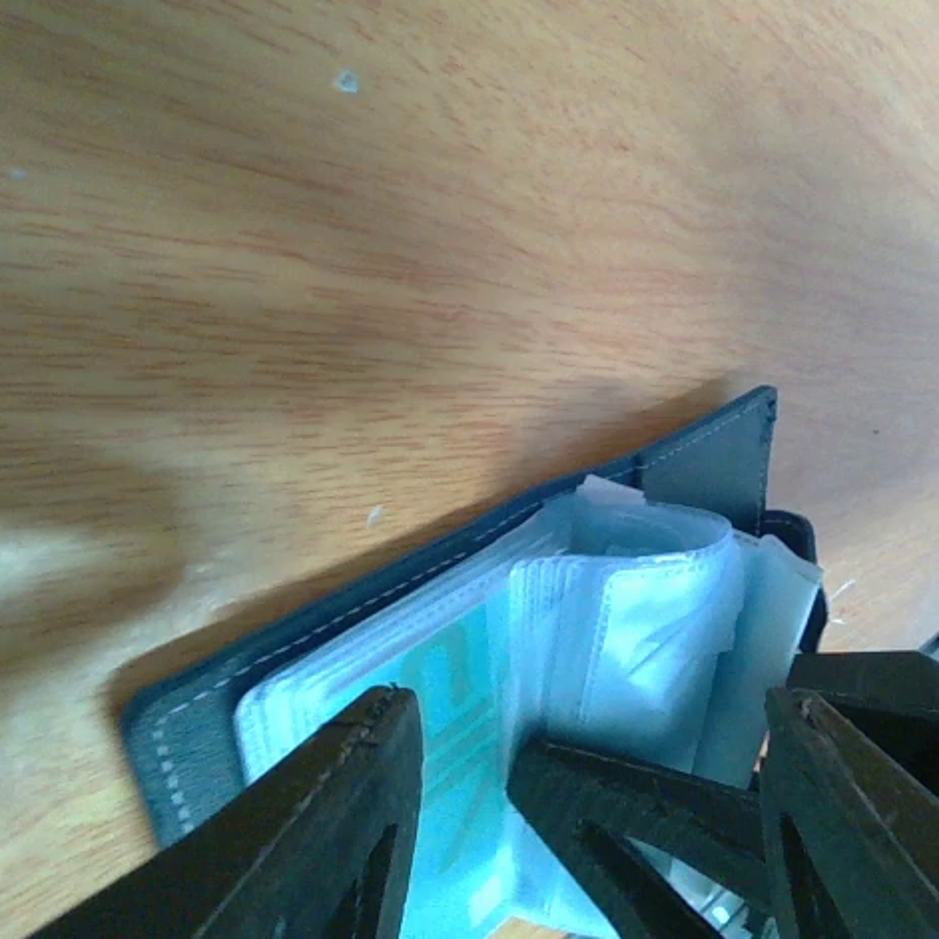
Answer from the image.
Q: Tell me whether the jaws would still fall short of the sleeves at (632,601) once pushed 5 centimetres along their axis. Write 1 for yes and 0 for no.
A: 0
